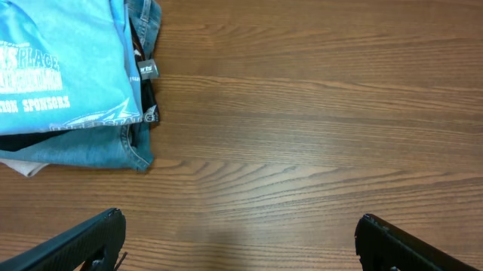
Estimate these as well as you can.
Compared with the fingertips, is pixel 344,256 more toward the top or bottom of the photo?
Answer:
Pixel 344,256 is closer to the bottom edge than the fingertips.
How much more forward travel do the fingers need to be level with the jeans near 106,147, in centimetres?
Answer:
Roughly 23.0 cm ahead of the tips.
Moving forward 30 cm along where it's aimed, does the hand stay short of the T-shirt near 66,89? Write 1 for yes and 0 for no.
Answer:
0
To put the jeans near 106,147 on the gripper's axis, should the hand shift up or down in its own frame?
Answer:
It's down.
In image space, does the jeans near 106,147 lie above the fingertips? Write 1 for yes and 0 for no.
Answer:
1.
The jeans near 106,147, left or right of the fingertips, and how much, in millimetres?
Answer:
191 mm left.
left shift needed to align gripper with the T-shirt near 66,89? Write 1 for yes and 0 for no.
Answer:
1
